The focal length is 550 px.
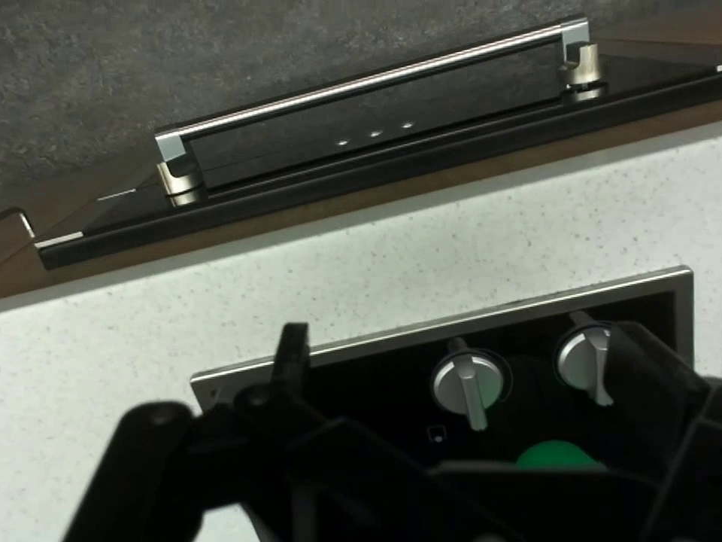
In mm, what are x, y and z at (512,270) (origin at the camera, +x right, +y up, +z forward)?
(86, 0, 314)

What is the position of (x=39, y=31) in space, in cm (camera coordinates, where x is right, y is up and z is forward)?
(-64.6, 48.2, 109.6)

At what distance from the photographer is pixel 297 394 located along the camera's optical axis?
12.6 centimetres

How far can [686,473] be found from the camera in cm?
8.7

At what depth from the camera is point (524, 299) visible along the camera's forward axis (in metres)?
0.324

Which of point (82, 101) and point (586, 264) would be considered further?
point (82, 101)

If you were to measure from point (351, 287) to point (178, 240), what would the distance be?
0.646 ft

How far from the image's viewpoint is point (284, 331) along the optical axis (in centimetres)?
14.7

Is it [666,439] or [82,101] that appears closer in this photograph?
[666,439]

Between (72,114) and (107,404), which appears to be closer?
(107,404)

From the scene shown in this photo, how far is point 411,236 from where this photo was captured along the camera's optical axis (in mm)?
305

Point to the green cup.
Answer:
(556, 455)

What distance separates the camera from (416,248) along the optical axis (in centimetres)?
30.8

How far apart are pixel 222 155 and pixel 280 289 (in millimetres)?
309

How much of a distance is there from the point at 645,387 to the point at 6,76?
135.1cm

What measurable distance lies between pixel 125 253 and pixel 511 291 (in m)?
0.310

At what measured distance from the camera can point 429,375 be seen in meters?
0.339

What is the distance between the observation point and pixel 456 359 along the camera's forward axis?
0.328m
